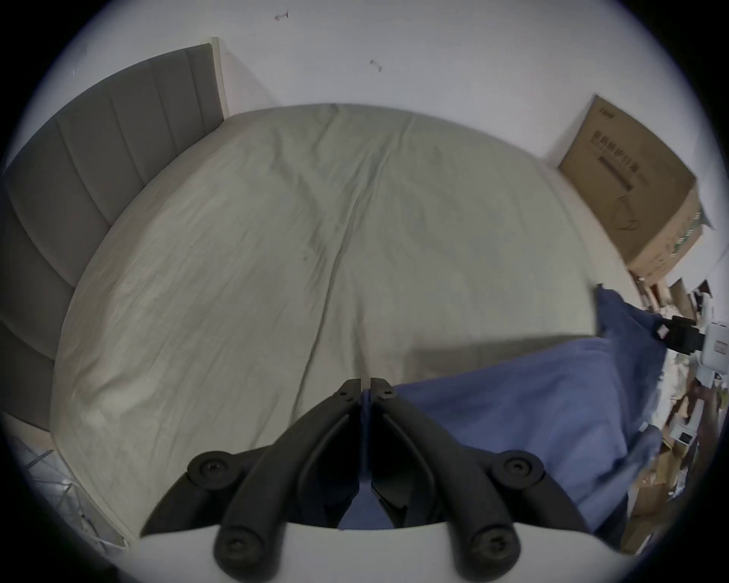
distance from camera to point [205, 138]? About 436 millimetres from the camera.
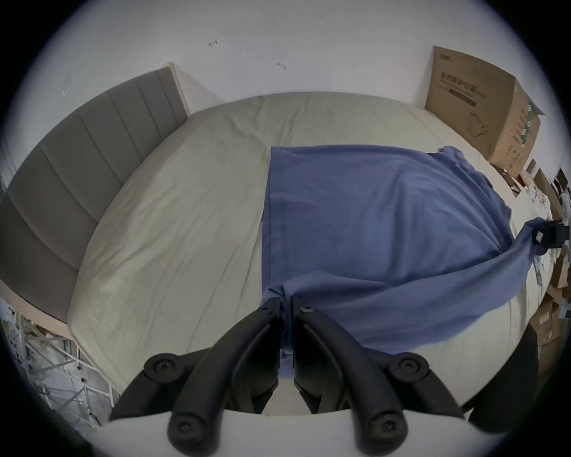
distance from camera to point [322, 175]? About 267 millimetres from the camera.
